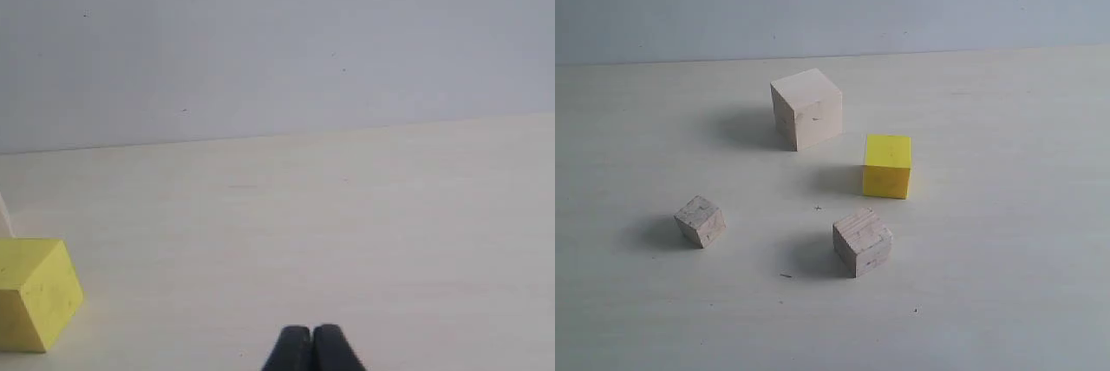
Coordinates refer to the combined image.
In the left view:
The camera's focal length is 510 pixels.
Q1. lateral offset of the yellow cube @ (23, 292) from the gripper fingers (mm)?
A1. left by 192 mm

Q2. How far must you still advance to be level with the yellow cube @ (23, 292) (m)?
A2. 0.213 m

